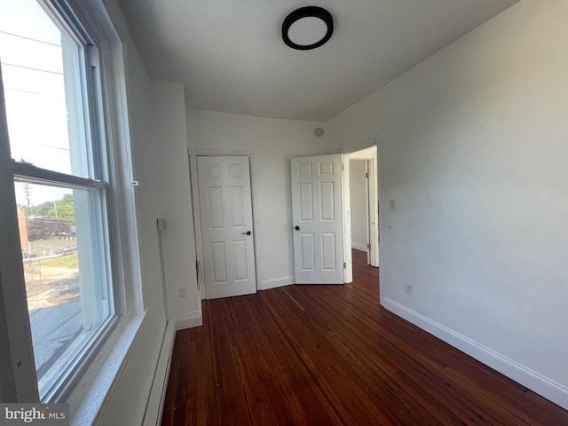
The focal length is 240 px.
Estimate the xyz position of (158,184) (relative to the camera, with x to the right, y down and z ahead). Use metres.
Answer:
(-1.20, -0.28, 2.29)

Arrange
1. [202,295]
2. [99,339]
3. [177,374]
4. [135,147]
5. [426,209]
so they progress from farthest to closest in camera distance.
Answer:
[202,295], [426,209], [177,374], [135,147], [99,339]

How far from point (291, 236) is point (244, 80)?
2.24m

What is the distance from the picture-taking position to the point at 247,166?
335cm

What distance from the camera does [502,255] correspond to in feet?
5.66

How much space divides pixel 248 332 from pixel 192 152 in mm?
2268

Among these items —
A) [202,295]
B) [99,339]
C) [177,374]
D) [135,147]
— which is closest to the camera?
[99,339]

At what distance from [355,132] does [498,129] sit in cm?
166

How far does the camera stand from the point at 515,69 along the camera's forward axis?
5.18ft

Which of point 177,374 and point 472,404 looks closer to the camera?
point 472,404

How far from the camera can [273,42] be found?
183 centimetres

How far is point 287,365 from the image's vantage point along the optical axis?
1915 mm

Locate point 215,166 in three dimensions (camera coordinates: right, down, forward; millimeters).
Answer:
(-928, -629, 3221)

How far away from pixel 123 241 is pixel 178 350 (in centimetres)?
139

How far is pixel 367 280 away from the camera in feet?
12.5

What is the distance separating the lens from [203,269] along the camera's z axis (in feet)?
10.6

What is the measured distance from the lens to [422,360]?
1.92 meters

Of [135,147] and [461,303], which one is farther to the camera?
[461,303]

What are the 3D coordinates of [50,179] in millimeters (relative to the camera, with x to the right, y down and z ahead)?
(-771, -110, 787)

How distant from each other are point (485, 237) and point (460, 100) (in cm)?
109

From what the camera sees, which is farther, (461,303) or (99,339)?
(461,303)

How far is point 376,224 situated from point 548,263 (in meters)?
2.91

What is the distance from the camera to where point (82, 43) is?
1.15m
